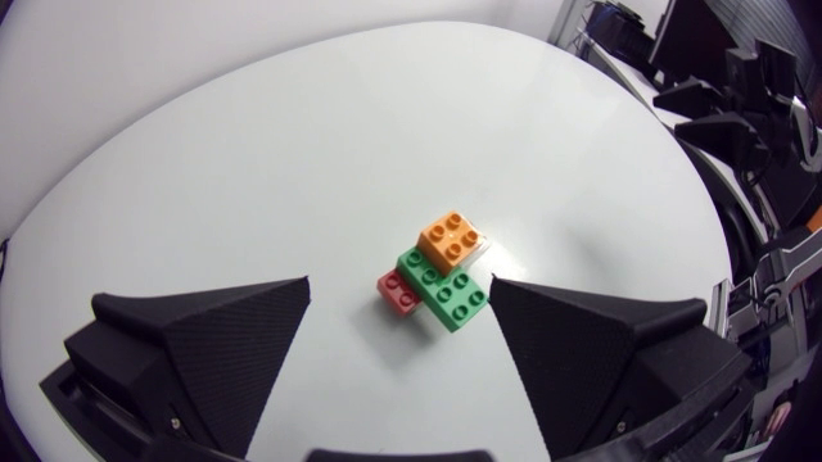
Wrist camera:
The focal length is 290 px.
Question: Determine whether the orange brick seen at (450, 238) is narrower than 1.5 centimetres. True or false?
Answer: false

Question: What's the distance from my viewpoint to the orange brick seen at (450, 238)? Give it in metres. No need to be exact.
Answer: 0.19 metres

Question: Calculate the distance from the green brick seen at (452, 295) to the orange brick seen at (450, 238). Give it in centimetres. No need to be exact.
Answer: 4 centimetres

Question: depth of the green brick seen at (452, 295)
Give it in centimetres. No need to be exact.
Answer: 18 centimetres

